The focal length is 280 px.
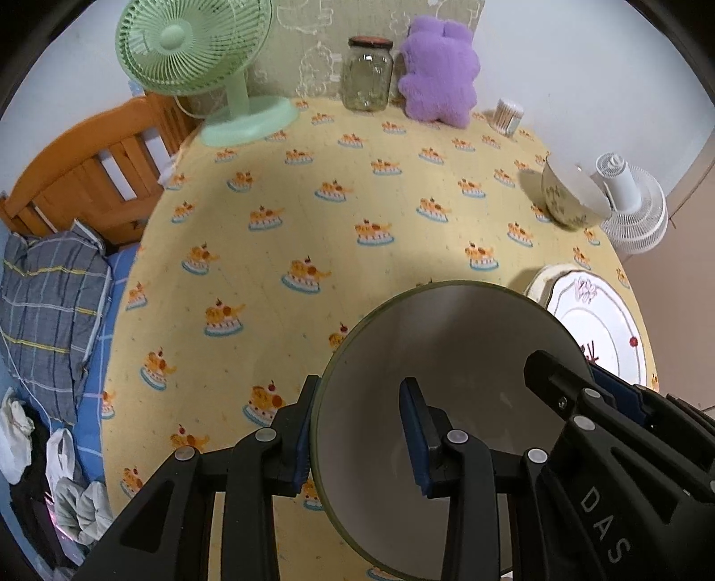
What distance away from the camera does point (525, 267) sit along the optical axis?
0.268 meters

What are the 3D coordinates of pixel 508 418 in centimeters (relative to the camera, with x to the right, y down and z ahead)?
(7.9, 5.7, 12.4)

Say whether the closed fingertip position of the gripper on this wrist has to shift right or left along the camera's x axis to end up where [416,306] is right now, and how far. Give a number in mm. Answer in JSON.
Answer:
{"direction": "right", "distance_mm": 24}

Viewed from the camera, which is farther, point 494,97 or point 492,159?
point 494,97

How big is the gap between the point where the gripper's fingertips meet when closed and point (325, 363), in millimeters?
86

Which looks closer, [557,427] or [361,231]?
[557,427]

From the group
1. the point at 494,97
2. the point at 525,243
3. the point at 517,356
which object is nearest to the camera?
the point at 517,356

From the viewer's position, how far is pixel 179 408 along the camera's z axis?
0.183 meters

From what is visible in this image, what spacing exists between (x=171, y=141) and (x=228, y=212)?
0.374 metres

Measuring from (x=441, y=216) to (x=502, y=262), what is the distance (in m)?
0.086

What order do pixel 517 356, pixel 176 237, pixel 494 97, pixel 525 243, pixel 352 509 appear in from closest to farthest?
pixel 352 509 < pixel 517 356 < pixel 176 237 < pixel 525 243 < pixel 494 97

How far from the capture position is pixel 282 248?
0.827 ft

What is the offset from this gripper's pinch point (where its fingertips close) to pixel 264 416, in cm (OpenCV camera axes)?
(-7.3, 4.5, 6.0)

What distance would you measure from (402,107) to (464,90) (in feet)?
0.418

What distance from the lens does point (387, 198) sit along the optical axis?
0.290m

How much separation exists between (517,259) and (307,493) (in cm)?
30.8

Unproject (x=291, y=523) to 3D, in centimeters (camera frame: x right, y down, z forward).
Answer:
(-5.2, 15.8, 15.7)

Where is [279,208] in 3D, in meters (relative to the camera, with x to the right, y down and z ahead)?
(-0.088, -0.113, 0.274)

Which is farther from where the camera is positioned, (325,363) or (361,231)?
(361,231)

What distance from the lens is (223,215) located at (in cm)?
26.6

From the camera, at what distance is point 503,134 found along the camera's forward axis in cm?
40.9

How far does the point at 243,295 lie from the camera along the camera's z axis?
23.0 centimetres

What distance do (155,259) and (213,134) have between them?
0.239 meters

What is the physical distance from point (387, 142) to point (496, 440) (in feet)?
1.263

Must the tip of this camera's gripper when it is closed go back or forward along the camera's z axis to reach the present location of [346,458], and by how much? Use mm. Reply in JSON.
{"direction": "back", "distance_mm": 36}

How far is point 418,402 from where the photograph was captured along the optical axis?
0.090 m

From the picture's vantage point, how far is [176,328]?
21.1cm
